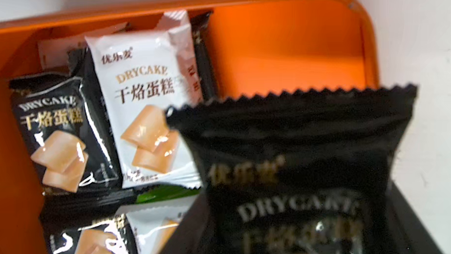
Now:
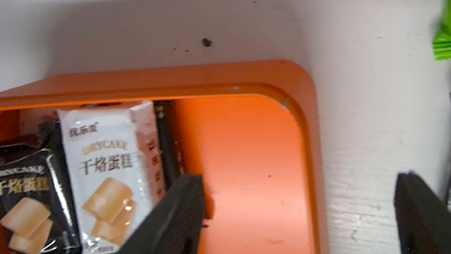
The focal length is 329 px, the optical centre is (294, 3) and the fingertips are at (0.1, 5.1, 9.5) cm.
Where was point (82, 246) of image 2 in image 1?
[122, 177]
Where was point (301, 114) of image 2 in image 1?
[367, 18]
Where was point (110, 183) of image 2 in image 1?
[150, 110]
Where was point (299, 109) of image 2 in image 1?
[365, 14]
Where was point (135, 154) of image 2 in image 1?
[176, 79]
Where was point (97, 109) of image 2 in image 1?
[131, 33]
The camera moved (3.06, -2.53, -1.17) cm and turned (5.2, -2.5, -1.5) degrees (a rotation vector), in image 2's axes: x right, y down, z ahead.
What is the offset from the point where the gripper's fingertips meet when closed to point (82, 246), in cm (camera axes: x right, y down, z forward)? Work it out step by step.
Match in image 1: (122, 177)
Lens distortion: small
Without the rotation = (122, 177) rotated by (-5.2, 2.5, 1.5) degrees = (126, 208)
Shift in x = 126 − 82 = 44 px
Pixels from centre = 126 − 294 = -168 px
Depth = (focal length × move right − pixels from centre × move ahead) ÷ shift = (329 × 3.06 − (-168) × (-1.17)) ÷ 44 = (1006.74 − 196.56) ÷ 44 = 810.18 ÷ 44 = 18.4 cm
Right of the camera ≈ -11.9 cm
Down from the camera ≈ 12.7 cm
From the fingertips = (right, down, depth) − fingertips = (-11.9, 12.7, 18.4) − (0.1, 5.1, 9.5) = (-12.0, 7.6, 8.9) cm
If I closed now, would that point be between the fingertips? no
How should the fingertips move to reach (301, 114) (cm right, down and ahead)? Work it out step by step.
Match in image 1: (367, 18)
Lens distortion: small
Without the rotation = (367, 18) rotated by (-5.2, 2.5, 1.5) degrees = (382, 51)
Shift in x = 382 − 301 = 81 px
Pixels from centre = 382 − 294 = 88 px
Depth = (focal length × move right − pixels from centre × move ahead) ÷ shift = (329 × 3.06 − 88 × (-1.17)) ÷ 81 = (1006.74 − (-102.96)) ÷ 81 = 1109.7 ÷ 81 = 13.7 cm
Right of the camera ≈ 0.3 cm
Down from the camera ≈ 4.3 cm
From the fingertips = (right, down, depth) − fingertips = (0.3, 4.3, 13.7) − (0.1, 5.1, 9.5) = (0.2, -0.8, 4.2) cm
If I closed now, would that point be between the fingertips? no
